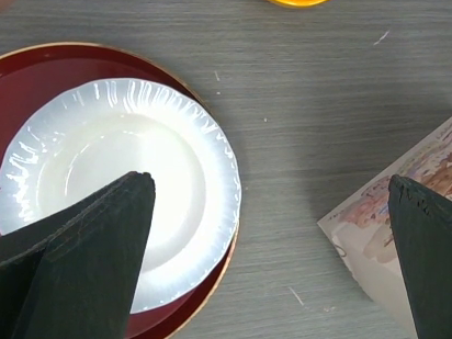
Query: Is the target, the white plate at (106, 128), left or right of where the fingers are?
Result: Going by the photo, left.
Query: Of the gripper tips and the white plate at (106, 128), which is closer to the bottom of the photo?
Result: The gripper tips are nearer the bottom of the photo than the white plate at (106, 128).
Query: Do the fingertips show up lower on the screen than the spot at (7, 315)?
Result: No.
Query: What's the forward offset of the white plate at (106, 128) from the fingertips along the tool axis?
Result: Estimated 17.5 centimeters.
